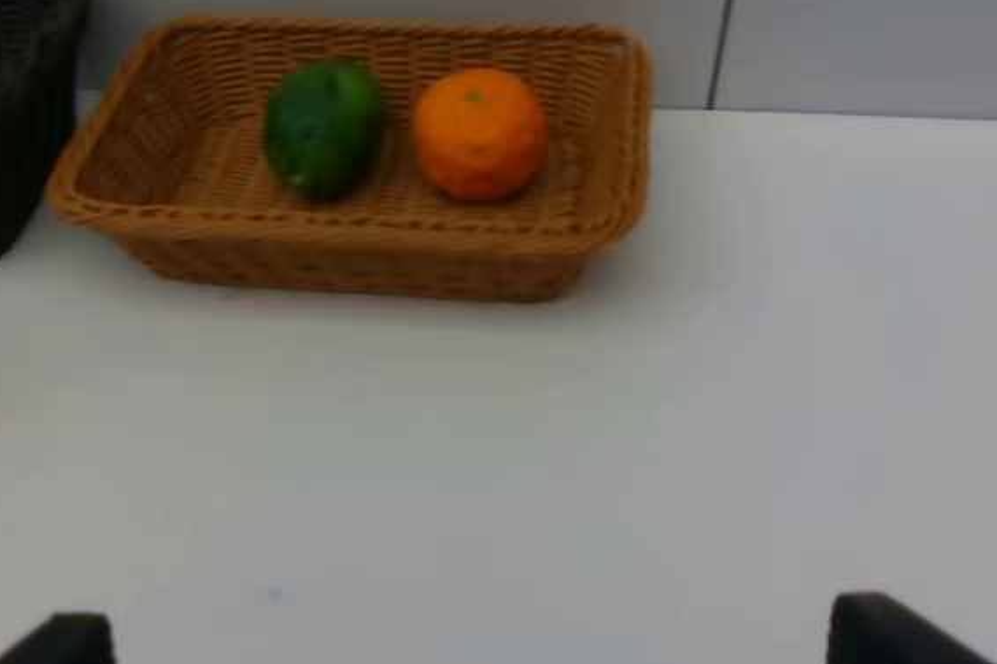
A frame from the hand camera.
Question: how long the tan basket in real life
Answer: approx. 29.9 cm

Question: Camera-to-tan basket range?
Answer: approx. 52.0 cm

